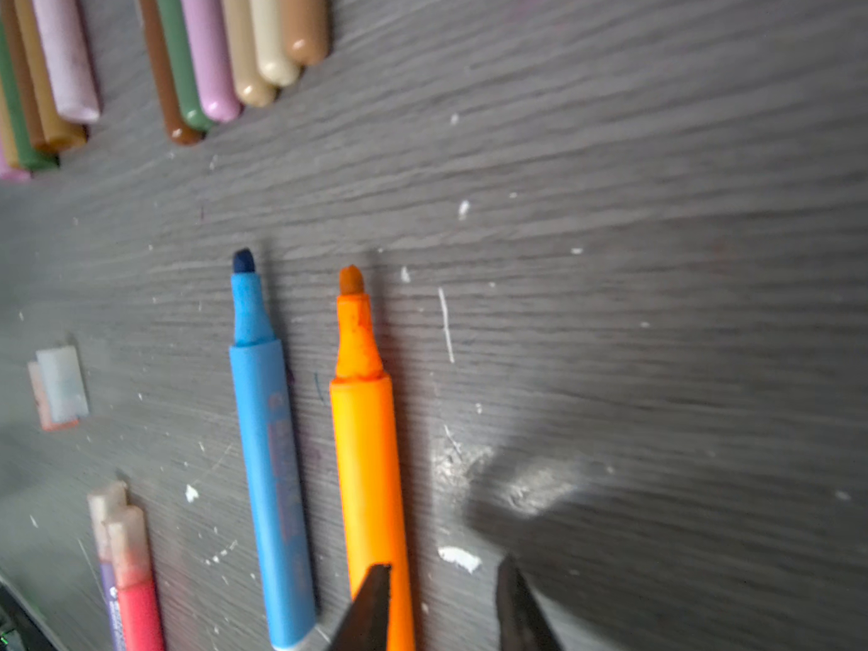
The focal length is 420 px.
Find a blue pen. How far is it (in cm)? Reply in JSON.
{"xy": [256, 353], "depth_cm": 12.3}
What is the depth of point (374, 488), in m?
0.10
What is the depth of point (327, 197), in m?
0.11
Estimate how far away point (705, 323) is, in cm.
7.2
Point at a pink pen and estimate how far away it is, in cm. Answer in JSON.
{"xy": [210, 49], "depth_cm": 11.4}
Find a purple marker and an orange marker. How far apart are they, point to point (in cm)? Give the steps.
Purple marker: pixel (105, 500), depth ≈ 21.2 cm
Orange marker: pixel (361, 388), depth ≈ 10.1 cm
Offset in the image plane ≈ 16.4 cm
Depth offset = 21.2 - 10.1 = 11.1 cm
Total distance = √(offset in the image plane² + depth offset²) = √(16.4² + 11.1²) = 19.8 cm
